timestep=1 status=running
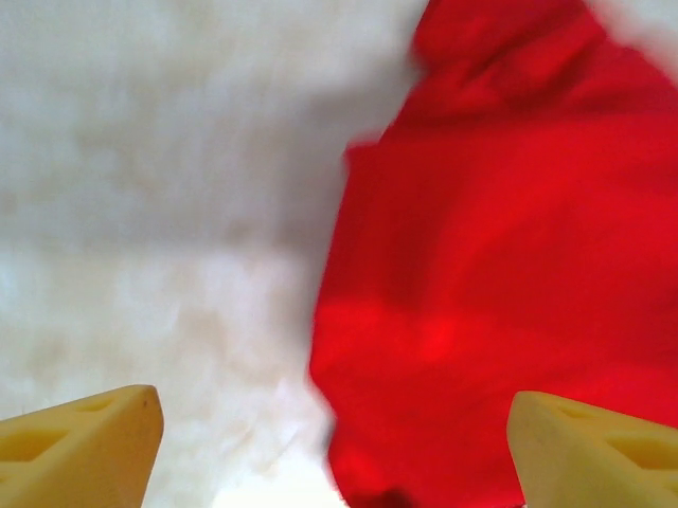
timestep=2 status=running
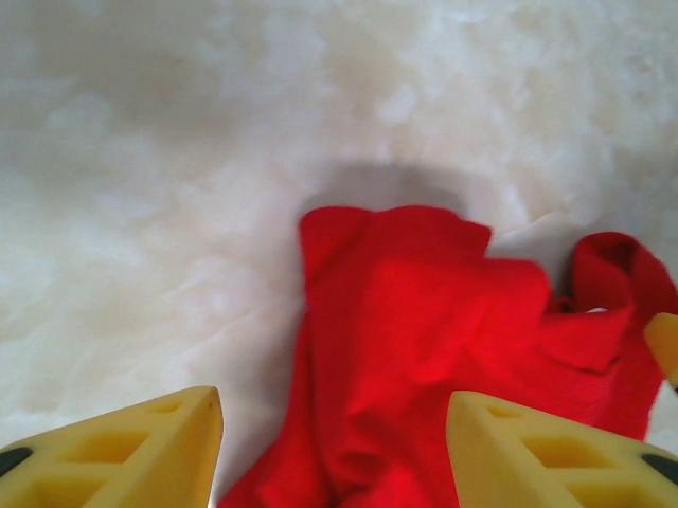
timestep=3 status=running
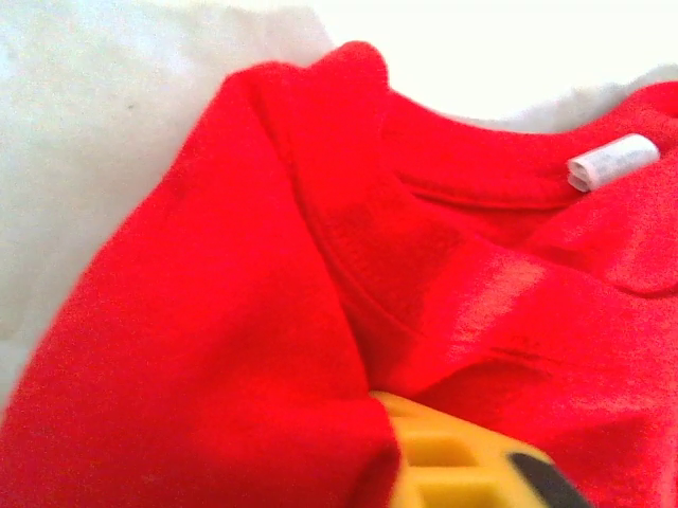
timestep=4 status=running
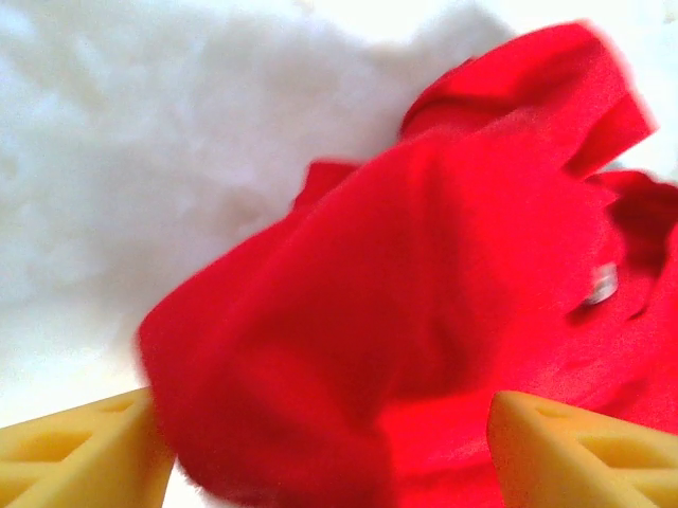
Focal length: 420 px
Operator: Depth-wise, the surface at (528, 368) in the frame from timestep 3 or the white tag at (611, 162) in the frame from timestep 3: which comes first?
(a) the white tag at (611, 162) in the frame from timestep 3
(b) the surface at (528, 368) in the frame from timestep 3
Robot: b
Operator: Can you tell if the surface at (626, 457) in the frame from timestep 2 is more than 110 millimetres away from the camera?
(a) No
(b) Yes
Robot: a
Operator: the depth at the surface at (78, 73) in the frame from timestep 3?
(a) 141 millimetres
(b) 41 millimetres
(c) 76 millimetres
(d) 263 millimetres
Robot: c
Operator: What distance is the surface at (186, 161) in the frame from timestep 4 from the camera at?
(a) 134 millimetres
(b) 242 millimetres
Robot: a
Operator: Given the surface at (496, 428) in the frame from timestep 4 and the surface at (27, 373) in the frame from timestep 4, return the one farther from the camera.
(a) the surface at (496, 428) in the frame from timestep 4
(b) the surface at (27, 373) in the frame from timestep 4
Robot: b
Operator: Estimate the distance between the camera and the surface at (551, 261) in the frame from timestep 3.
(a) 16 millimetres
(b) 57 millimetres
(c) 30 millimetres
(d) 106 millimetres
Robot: d
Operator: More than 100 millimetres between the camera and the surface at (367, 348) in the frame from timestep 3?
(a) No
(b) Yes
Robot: a
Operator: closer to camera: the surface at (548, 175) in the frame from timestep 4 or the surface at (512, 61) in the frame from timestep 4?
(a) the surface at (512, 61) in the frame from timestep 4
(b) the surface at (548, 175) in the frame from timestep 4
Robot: b
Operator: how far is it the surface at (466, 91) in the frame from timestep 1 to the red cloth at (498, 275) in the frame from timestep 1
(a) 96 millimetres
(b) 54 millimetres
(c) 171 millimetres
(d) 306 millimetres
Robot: a
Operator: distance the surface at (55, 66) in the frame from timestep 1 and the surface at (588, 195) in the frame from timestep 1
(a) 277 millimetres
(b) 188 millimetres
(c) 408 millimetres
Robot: a
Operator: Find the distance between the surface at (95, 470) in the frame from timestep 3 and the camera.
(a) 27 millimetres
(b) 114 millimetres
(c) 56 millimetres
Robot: c
